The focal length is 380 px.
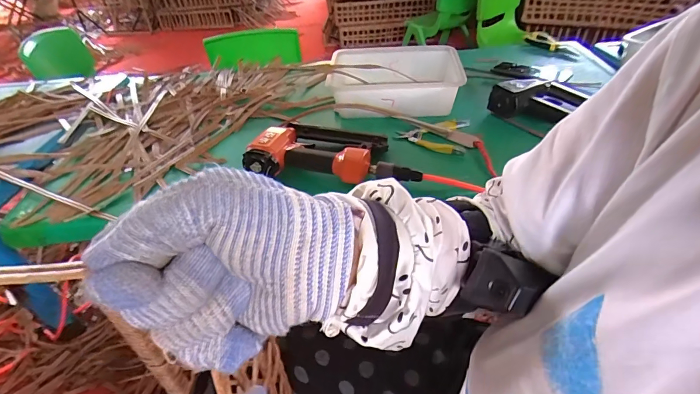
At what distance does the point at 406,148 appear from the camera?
708 millimetres

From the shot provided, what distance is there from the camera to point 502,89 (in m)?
0.717

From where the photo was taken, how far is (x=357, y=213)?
18.6 cm

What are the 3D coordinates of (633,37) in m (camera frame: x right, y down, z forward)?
(0.580, -0.326, 0.783)

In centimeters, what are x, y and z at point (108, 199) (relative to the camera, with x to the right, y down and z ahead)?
(-41.3, 0.3, 65.3)

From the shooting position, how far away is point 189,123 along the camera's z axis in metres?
0.840

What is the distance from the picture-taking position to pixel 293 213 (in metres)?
0.158

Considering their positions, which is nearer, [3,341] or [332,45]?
[3,341]

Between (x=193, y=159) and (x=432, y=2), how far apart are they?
198.5cm

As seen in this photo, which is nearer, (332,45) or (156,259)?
(156,259)

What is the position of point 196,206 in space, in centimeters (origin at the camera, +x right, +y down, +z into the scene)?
(-5.9, 0.4, 14.6)

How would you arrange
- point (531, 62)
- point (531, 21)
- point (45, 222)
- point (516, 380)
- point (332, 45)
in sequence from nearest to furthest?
point (516, 380) → point (45, 222) → point (531, 62) → point (531, 21) → point (332, 45)

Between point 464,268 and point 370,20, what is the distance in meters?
2.469

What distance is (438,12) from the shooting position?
5.673 ft

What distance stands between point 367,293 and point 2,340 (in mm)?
1377

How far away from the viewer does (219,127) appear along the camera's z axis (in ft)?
2.735

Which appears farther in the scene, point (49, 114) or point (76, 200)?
point (49, 114)

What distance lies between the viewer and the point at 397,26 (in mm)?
2373

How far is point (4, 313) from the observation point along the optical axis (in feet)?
3.730

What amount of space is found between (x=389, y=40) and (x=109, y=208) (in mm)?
2203

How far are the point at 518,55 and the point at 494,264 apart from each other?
880mm

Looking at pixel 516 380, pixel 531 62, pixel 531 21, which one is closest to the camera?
pixel 516 380

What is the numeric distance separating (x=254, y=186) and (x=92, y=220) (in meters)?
0.619
